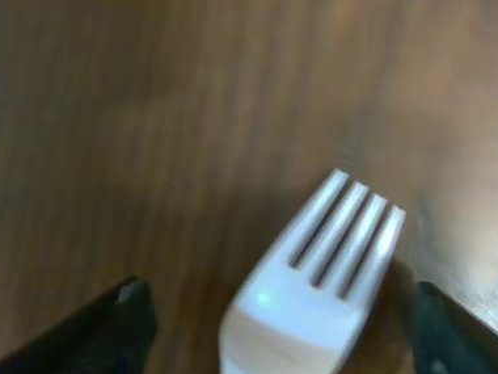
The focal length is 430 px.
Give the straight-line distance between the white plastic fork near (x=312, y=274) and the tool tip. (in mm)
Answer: 13 mm
